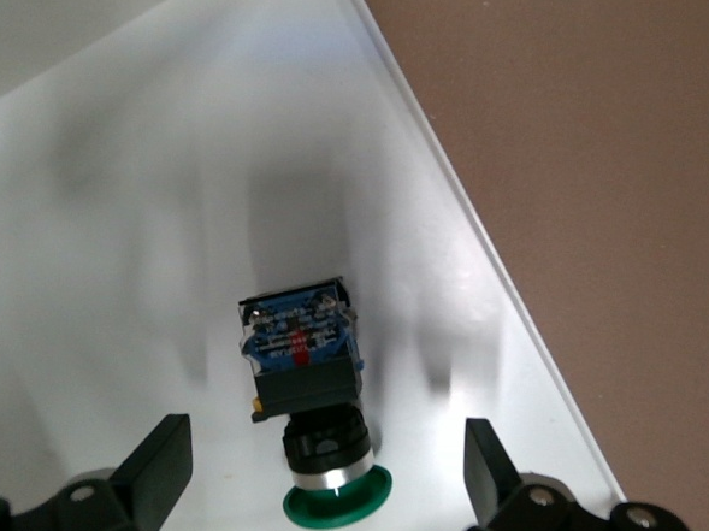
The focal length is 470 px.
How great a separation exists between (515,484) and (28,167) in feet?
0.640

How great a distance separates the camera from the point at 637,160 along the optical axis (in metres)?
0.240

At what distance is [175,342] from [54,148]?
85 mm

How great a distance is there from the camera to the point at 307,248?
17.3cm

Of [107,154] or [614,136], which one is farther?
[614,136]

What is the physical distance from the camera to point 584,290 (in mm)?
248

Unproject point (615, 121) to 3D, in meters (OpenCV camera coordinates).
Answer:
(0.137, -0.076, 0.239)

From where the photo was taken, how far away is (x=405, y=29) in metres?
0.240

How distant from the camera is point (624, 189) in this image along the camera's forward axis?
0.795ft

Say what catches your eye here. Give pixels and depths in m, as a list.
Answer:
- button [313, 383]: 0.150 m

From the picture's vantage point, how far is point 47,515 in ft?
0.334

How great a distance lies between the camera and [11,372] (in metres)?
0.183

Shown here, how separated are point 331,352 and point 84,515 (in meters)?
0.076

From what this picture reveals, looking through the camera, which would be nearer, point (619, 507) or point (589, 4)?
point (619, 507)

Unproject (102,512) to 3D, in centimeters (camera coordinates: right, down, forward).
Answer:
(-5.4, 5.3, 10.1)

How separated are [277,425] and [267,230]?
75 mm

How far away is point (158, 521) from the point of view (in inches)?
5.03

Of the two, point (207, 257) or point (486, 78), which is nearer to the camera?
point (207, 257)
